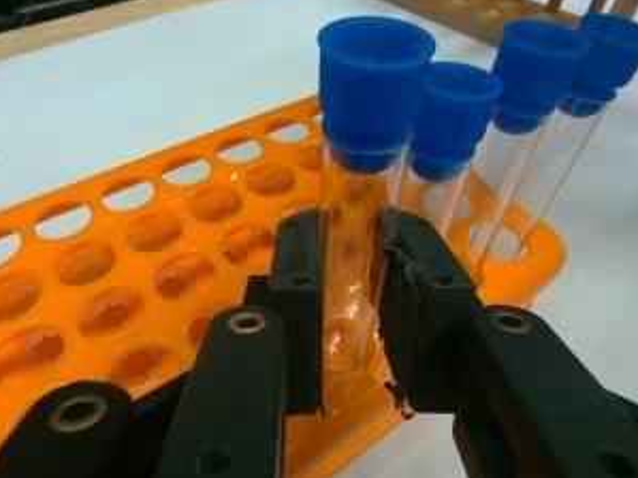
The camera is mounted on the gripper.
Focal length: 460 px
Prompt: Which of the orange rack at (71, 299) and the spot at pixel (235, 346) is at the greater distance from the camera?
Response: the orange rack at (71, 299)

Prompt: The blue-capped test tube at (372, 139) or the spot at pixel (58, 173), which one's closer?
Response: the blue-capped test tube at (372, 139)

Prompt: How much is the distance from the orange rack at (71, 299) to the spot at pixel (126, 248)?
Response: 2.2 centimeters

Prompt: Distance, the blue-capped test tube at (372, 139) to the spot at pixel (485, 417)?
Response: 4.4 centimeters

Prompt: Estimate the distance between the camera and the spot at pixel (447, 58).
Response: 33.8 centimeters

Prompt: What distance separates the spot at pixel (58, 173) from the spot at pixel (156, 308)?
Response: 15.4 centimeters

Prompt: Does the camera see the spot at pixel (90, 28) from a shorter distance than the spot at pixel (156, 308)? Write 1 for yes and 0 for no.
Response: 0

